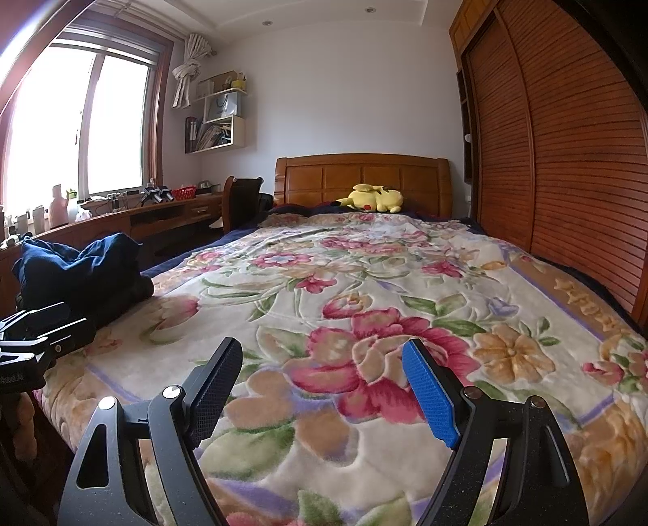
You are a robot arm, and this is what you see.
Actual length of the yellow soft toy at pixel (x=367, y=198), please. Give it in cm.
37 cm.
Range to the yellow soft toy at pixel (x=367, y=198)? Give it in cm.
161 cm.
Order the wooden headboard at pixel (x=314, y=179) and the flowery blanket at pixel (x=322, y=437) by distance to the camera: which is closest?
The flowery blanket.
